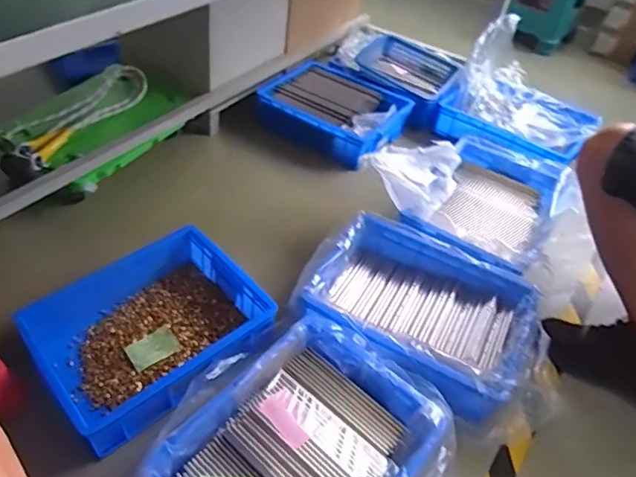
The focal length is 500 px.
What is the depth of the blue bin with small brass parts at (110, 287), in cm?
96.9
